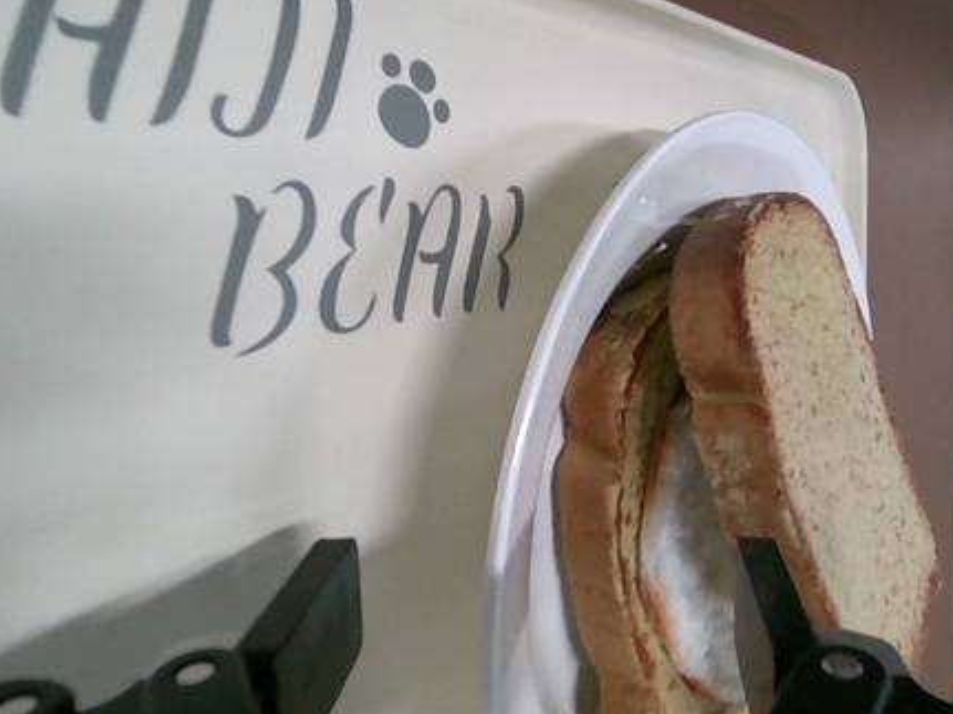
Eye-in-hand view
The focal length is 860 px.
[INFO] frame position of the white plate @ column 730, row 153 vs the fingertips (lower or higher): Higher
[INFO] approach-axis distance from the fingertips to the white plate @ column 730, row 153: 85 mm
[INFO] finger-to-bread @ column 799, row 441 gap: 71 mm
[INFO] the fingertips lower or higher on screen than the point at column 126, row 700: Higher
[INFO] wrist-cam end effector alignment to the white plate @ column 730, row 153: Right 46 mm, up 83 mm
